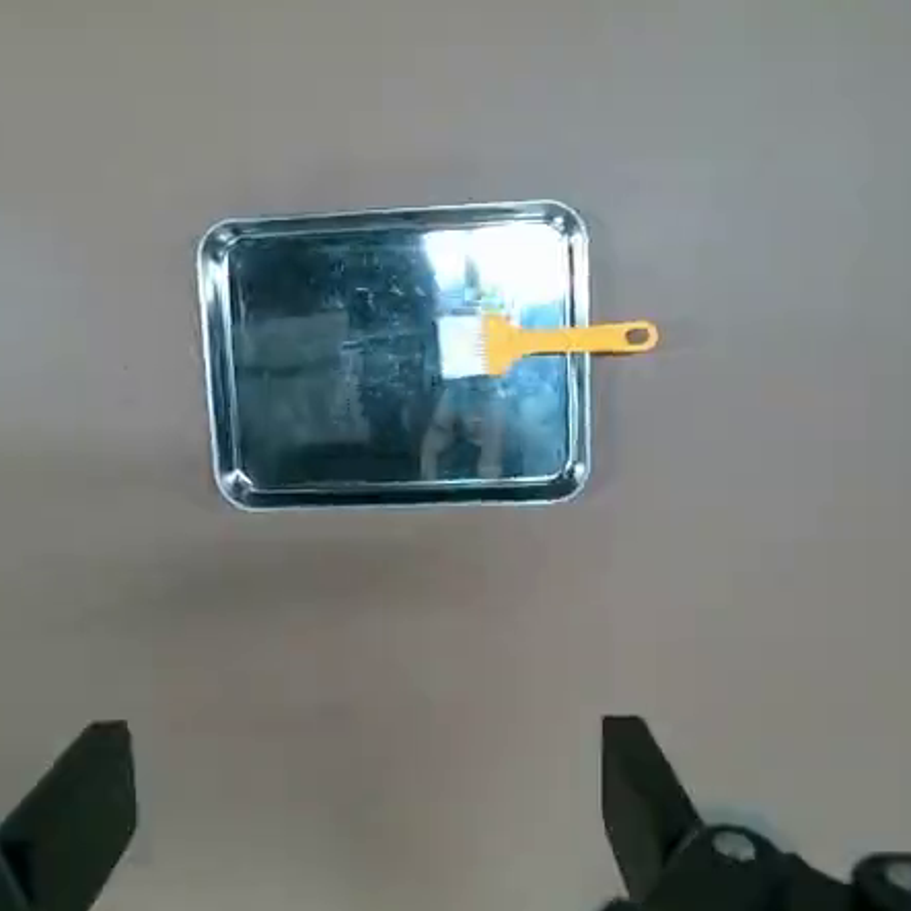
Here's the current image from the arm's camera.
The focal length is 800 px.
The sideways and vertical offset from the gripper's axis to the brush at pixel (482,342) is 5.2 centimeters to the right and 7.8 centimeters up.
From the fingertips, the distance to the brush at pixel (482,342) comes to 42.3 centimeters.
